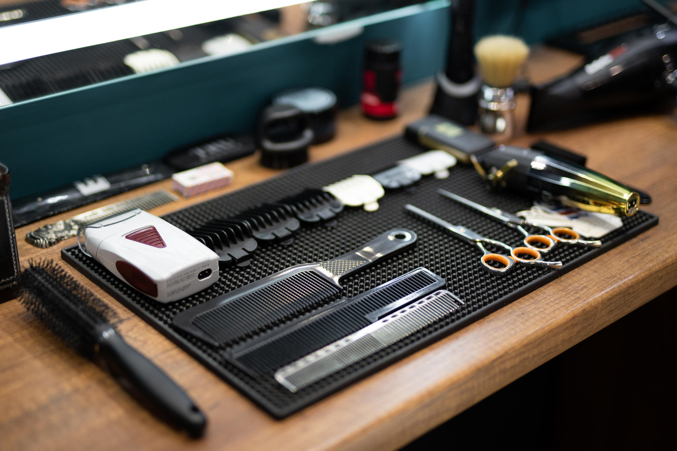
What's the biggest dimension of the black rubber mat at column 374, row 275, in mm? ~430 millimeters
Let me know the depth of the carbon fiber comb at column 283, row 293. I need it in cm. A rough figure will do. ~67 centimeters
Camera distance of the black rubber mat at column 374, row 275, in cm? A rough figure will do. ~70 centimeters
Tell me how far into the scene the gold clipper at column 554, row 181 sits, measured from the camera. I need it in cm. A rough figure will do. ~77 centimeters
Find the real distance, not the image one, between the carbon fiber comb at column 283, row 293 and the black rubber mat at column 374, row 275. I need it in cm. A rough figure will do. ~7 centimeters
